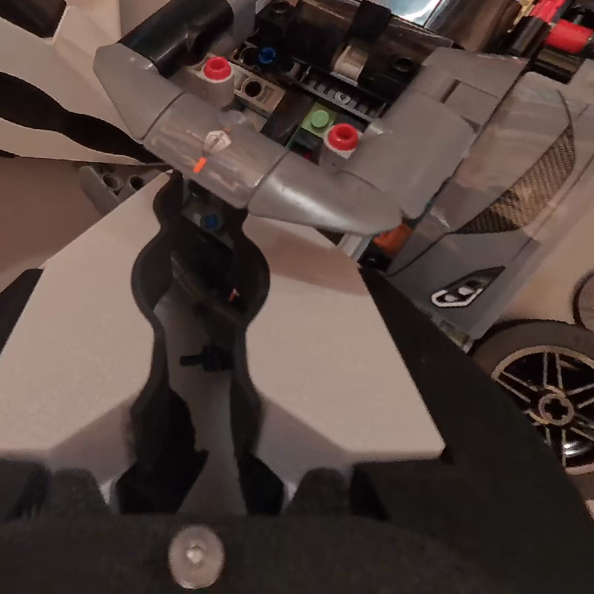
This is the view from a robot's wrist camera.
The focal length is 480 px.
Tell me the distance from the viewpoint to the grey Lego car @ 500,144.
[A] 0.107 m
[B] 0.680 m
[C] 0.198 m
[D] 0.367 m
[A]

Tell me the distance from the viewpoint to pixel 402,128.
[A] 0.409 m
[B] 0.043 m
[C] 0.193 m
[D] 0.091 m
[D]

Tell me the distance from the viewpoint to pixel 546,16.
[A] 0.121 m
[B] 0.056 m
[A]

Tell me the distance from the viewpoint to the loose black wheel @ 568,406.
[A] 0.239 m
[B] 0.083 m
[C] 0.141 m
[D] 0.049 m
[C]

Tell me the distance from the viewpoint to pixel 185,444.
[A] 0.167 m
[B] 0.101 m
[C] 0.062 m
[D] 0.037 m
[A]

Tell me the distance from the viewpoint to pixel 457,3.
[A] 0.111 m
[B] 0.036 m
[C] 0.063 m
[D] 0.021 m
[A]

